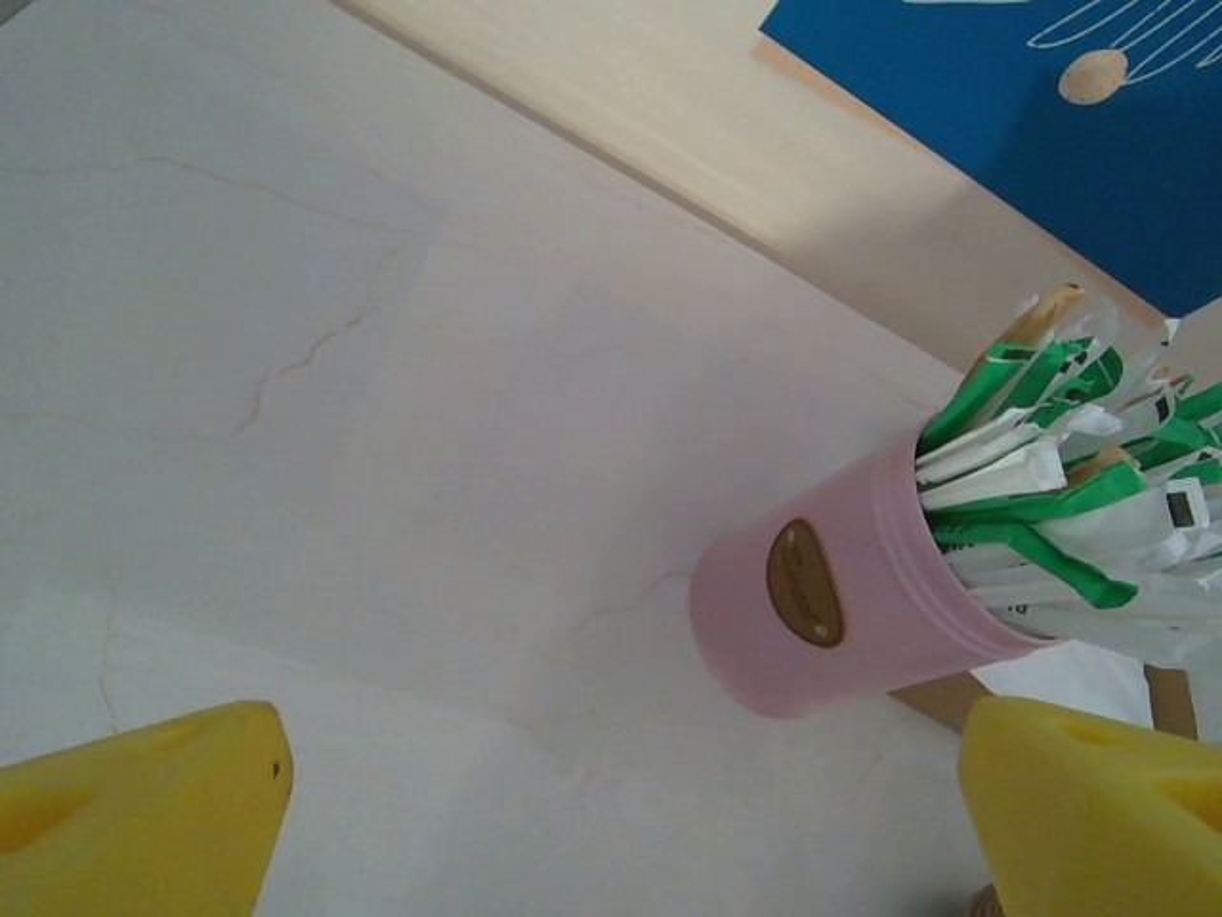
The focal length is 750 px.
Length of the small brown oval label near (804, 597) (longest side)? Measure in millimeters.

Around 54mm

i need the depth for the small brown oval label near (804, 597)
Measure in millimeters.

Around 329mm

